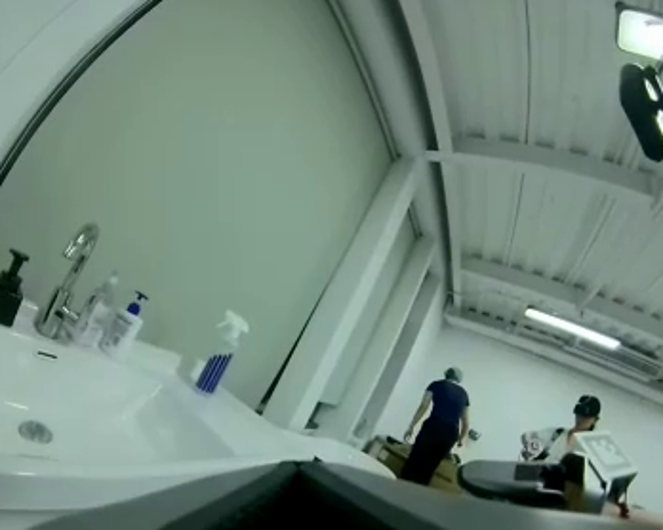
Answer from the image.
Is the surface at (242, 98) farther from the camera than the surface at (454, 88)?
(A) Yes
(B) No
B
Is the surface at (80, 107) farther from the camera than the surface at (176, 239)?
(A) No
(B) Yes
A
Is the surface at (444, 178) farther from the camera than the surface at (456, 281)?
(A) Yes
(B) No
B
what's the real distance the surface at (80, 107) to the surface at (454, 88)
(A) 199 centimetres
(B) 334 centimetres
A
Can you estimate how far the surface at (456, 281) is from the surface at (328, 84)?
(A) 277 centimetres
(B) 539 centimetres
A
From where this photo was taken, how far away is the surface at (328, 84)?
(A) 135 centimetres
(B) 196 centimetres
A
